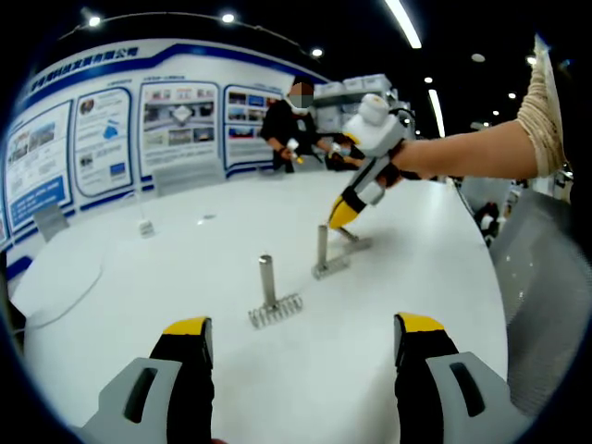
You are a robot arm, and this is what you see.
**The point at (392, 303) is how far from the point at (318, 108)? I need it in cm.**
308.2 cm.

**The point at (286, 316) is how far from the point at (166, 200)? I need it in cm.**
81.1 cm.

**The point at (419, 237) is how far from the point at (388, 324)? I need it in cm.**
24.9 cm.

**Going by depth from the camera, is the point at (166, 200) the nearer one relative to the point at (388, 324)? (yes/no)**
No.

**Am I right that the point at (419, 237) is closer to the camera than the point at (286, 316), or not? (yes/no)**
No.

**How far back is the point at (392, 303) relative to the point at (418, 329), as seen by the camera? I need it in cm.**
10.4 cm.

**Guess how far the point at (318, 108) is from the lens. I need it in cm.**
261.0 cm.

